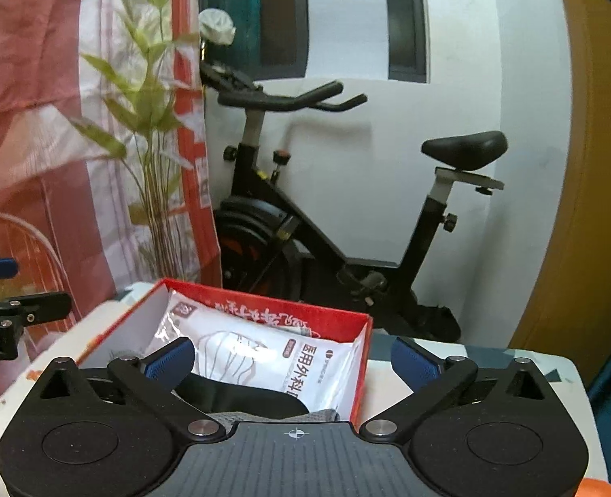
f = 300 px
How far back from the lens is the point at column 236, row 241? Round it.
=> 39 inches.
Let me know the depth of the point at column 261, row 355. Round it.
=> 13 inches.
Along the camera's optical axis, how much farther is the point at column 332, row 201 than the point at column 146, row 208? Round it.
=> 20 inches.
Along the viewing direction, how far away is the point at column 311, row 295? Round it.
=> 40 inches.
What's the depth to the point at column 406, row 219? Round it.
=> 42 inches.
Guess how far the point at column 234, row 240 is from the lens. Round it.
=> 39 inches.
